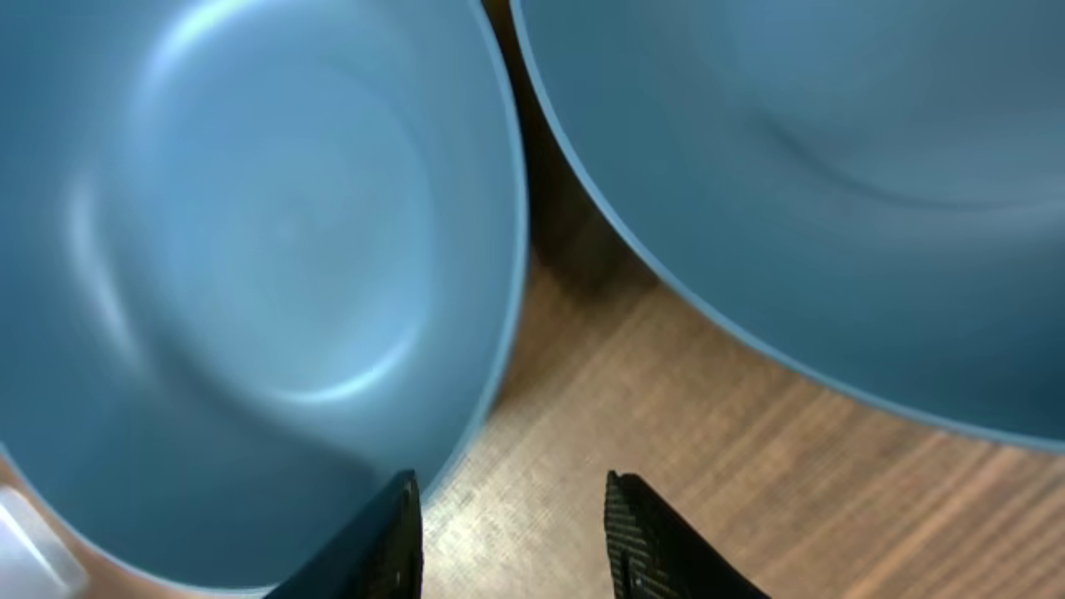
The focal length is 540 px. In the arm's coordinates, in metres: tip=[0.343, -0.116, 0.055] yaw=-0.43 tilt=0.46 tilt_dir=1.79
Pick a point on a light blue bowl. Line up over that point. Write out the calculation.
Light blue bowl: pixel (811, 142)
Spot straight below the gripper: (594, 402)
Offset right in the picture ≈ 0.055 m
Offset up in the picture ≈ 0.072 m
Picture right, in the arm's axes = (cos(yaw), sin(yaw)) = (cos(-0.43), sin(-0.43)) = (0.909, -0.417)
Picture up, in the arm's axes = (-sin(yaw), cos(yaw)) = (0.417, 0.909)
Move = offset right × picture right + offset up × picture up = 0.055 × (0.909, -0.417) + 0.072 × (0.417, 0.909) = (0.080, 0.043) m
Target = tip + move = (0.343, -0.116) + (0.080, 0.043) = (0.423, -0.073) m
Distance to move = √(0.080² + 0.043²) = 0.091 m
Lined up already (within 0.02 m)? 0.091 ≥ 0.02, so no
